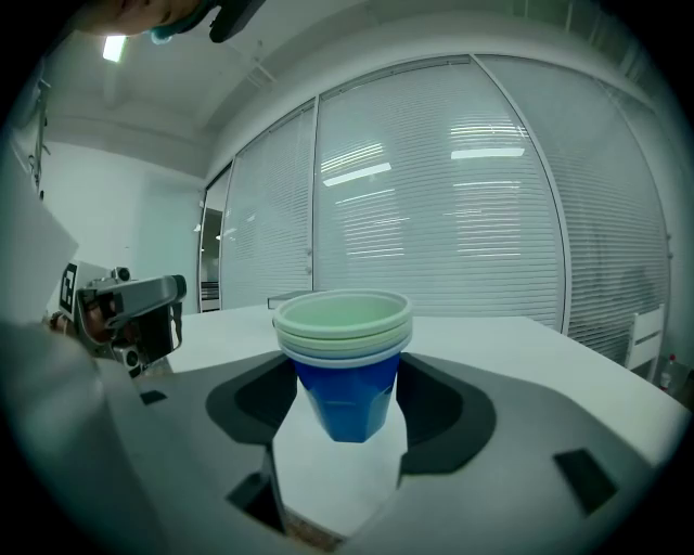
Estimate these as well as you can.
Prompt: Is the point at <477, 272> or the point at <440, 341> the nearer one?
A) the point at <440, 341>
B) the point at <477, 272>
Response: A

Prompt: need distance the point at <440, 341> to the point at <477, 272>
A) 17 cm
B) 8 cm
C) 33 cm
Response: C

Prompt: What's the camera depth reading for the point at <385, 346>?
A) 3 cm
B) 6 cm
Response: B

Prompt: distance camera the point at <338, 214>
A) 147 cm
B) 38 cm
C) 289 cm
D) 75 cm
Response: D

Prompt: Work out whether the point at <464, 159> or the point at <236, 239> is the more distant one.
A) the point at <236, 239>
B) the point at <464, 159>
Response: A

